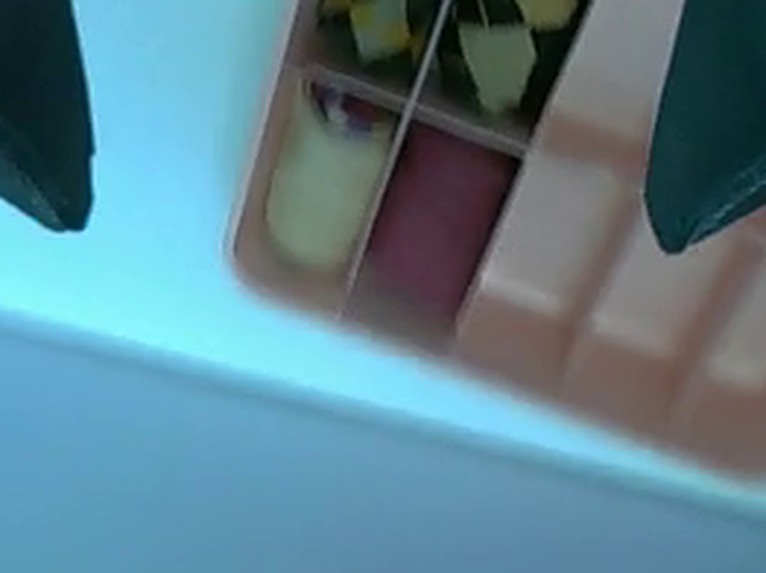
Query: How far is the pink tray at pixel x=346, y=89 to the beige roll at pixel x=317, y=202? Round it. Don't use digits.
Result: Six centimetres.
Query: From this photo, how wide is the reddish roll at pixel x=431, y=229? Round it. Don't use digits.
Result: Six centimetres.
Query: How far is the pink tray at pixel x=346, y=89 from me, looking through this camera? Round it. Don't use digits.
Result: Fifty-four centimetres.
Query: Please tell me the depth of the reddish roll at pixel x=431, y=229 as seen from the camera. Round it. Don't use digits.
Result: Fifty-six centimetres.
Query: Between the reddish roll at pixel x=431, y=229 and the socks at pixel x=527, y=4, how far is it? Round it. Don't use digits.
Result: Twelve centimetres.
